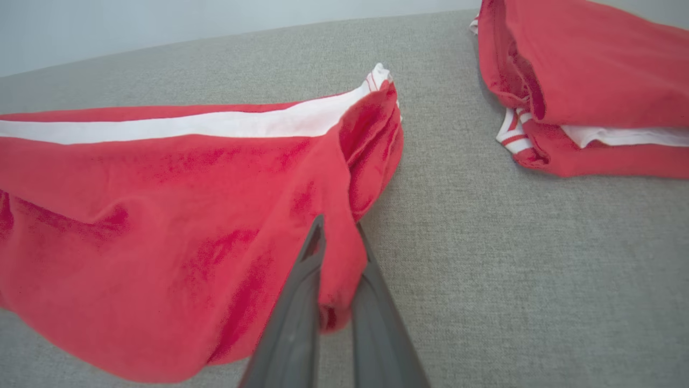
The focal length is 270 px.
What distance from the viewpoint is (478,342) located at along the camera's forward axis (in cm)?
11.7

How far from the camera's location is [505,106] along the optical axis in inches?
6.58

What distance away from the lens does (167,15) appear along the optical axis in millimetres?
418

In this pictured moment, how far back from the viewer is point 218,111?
0.188 meters

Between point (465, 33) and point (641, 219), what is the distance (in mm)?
201

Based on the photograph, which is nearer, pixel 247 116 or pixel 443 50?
pixel 247 116

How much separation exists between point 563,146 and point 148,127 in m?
0.264

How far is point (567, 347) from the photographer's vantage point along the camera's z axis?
111 mm

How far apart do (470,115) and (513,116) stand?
0.086ft

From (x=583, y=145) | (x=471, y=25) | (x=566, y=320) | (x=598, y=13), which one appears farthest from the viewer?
(x=471, y=25)

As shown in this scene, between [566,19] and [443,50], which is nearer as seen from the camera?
[566,19]

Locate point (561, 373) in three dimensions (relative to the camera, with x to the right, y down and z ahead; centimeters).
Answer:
(9.2, 6.8, 10.7)

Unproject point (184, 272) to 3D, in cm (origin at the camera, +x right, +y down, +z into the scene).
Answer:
(-8.3, 3.0, 13.4)

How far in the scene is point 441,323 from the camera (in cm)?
12.2

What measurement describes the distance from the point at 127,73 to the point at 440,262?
372mm

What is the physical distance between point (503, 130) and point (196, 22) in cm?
51.1

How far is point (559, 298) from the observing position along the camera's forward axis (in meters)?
0.120

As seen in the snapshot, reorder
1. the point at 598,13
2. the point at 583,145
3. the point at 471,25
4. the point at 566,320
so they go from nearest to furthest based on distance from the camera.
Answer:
the point at 566,320 < the point at 583,145 < the point at 598,13 < the point at 471,25

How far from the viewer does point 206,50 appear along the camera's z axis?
287 millimetres

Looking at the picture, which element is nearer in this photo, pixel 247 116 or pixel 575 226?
pixel 575 226

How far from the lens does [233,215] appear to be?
0.150 meters

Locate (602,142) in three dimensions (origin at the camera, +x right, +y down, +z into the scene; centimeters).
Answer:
(14.0, -3.9, 13.9)

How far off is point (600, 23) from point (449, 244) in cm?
18.1
